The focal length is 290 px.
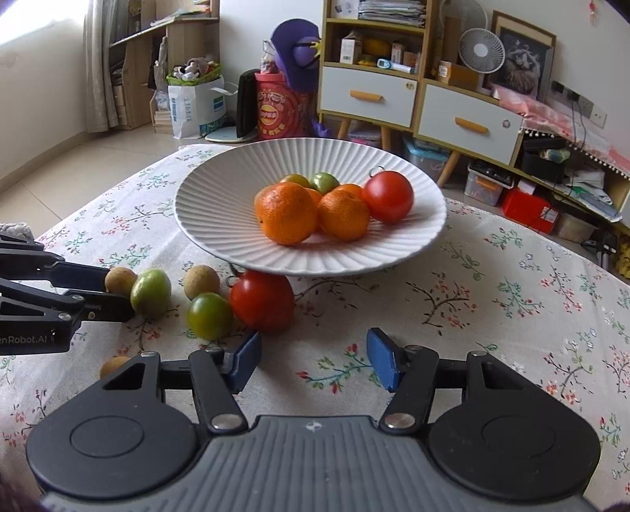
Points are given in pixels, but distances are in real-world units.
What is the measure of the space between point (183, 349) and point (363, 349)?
10.2 cm

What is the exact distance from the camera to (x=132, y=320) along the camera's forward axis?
0.531 ft

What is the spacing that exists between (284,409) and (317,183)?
0.176 meters

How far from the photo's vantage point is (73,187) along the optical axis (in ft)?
3.229

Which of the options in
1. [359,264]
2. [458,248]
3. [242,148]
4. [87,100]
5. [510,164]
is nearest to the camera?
[359,264]

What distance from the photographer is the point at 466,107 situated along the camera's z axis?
76.0cm

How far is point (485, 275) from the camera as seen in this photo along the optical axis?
20.5 centimetres

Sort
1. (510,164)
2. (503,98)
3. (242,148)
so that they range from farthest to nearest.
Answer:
(510,164), (503,98), (242,148)

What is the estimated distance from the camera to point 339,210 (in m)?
0.182

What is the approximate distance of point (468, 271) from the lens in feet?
0.675

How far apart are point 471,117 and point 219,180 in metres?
0.915

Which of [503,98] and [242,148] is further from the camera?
[503,98]

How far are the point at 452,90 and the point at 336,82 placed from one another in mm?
412

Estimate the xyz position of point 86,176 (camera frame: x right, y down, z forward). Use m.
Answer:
(-1.105, -0.445, 1.067)

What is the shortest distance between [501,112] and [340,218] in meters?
0.926

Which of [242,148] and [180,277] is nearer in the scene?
[180,277]

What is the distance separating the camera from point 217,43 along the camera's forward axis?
1239mm

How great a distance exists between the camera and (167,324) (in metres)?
0.162

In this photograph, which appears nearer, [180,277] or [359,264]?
[359,264]

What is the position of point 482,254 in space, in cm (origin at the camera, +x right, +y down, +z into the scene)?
(14.7, -1.1, 22.2)

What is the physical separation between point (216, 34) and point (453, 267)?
1.775m

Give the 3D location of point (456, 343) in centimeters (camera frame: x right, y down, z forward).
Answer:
(8.7, 4.6, 15.9)

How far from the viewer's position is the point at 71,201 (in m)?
0.896
